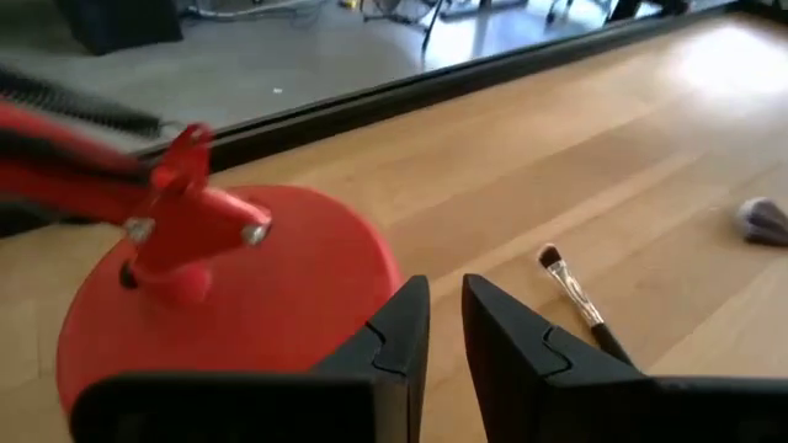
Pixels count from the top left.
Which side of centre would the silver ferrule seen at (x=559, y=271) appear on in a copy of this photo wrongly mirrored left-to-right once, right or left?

Left.

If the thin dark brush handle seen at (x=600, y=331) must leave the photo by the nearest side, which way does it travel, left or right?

Right.

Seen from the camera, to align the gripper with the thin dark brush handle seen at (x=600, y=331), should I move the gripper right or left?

Right.

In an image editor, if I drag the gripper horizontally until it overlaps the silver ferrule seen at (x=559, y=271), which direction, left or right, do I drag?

Right.

